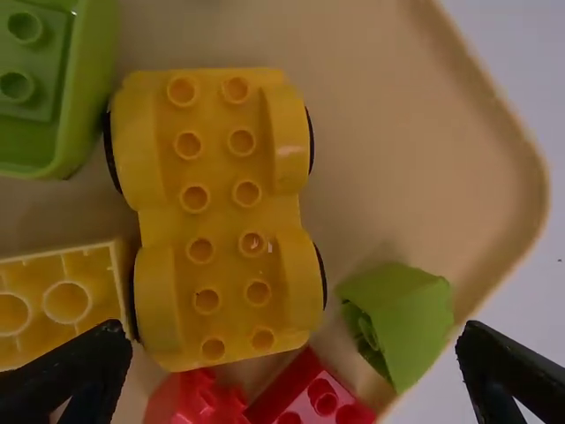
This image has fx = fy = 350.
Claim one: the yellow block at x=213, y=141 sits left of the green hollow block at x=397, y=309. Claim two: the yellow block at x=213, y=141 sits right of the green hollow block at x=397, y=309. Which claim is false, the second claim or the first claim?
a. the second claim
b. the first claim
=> a
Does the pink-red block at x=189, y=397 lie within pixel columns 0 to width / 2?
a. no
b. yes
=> b
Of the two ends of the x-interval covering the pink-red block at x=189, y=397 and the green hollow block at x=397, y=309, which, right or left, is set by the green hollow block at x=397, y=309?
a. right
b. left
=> a
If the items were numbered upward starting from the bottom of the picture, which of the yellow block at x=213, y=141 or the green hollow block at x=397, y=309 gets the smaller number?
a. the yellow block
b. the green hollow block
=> b
